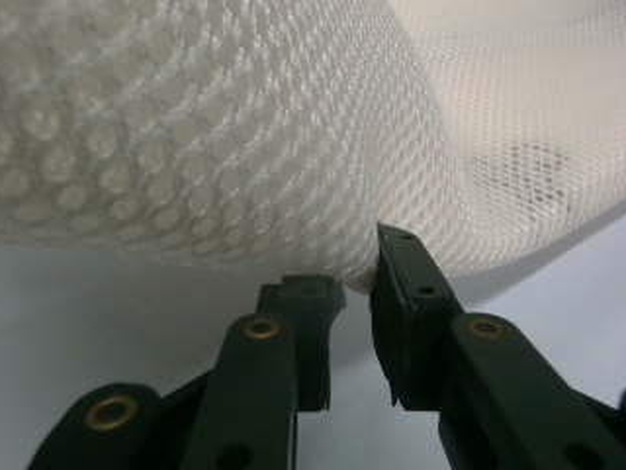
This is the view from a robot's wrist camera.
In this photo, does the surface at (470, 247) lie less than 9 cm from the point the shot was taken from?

Nope.

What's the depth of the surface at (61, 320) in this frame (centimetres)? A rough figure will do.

About 13 cm.

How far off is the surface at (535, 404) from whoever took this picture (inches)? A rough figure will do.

About 2 in.

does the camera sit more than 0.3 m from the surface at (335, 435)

Nope.

